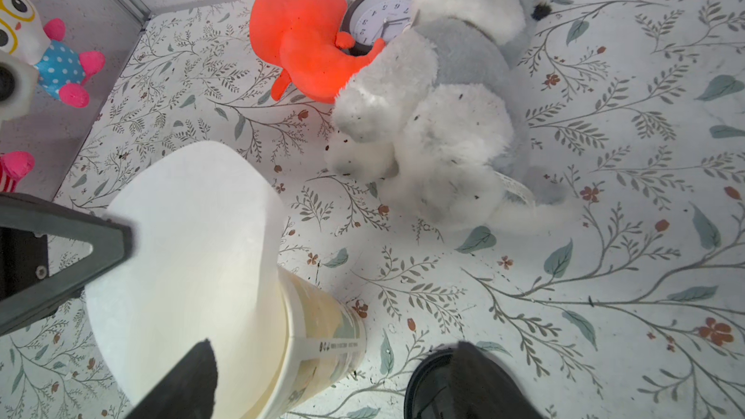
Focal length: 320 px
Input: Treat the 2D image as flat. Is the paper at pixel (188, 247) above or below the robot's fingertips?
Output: above
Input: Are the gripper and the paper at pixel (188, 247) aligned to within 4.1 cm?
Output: nope
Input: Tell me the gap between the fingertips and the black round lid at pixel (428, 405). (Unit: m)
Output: about 0.185 m
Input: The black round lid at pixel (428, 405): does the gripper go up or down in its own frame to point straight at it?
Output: down
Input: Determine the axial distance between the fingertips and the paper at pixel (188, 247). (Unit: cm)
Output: about 5.8 cm
